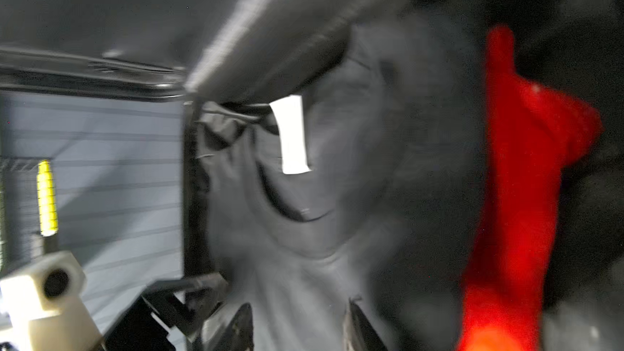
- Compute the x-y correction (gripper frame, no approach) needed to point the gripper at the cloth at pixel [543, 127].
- Right: 79 mm, up: 67 mm.
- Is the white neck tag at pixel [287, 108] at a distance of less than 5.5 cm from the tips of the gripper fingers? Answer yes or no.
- No.
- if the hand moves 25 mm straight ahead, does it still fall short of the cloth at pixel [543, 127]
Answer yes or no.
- No.
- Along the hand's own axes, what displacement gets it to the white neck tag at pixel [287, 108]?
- Left: 6 mm, up: 57 mm, forward: 91 mm.
